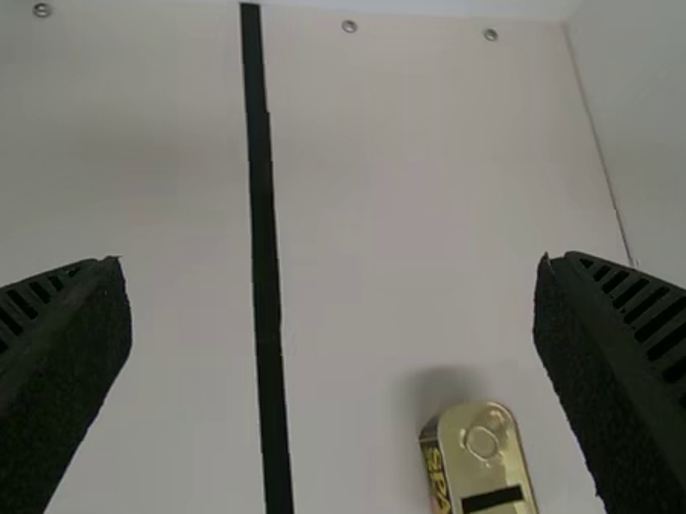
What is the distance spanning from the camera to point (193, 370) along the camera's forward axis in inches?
16.29

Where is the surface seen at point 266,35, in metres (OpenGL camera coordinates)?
(-0.066, 0.194, -0.520)

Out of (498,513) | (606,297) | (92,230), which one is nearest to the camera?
(606,297)

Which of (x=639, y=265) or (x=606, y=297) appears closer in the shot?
(x=606, y=297)

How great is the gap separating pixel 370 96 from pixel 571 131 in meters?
0.192

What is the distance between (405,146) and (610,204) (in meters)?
0.193

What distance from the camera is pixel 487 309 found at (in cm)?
46.6

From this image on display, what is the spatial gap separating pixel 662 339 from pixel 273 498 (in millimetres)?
355

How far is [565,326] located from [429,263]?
1.227ft

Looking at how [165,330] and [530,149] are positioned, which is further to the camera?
[530,149]

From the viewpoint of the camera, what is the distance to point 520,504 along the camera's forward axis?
375 millimetres

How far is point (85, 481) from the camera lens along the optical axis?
1.247ft

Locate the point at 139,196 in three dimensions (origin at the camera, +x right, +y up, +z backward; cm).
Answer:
(-15.1, 4.5, -44.9)

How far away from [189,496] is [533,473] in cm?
23.7

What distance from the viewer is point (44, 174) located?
1.453 ft

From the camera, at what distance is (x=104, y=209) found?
1.449ft

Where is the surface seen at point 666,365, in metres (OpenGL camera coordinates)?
(0.044, -0.015, -0.079)

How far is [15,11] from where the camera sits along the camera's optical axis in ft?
1.594

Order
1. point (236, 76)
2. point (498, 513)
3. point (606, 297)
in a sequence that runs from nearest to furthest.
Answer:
point (606, 297) < point (498, 513) < point (236, 76)

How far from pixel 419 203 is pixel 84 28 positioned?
31.0cm

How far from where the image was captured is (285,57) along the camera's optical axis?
515mm

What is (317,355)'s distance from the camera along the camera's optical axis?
0.431 metres
